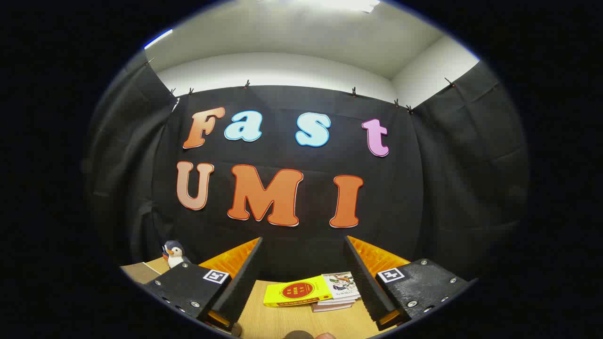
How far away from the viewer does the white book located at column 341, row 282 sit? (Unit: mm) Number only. 492
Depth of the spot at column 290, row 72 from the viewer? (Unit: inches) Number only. 59
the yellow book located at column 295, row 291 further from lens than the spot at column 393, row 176 No.
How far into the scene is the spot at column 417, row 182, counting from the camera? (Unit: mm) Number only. 832
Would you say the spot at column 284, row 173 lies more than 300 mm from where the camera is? Yes.
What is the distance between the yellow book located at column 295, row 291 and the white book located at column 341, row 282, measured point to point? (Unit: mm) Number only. 202
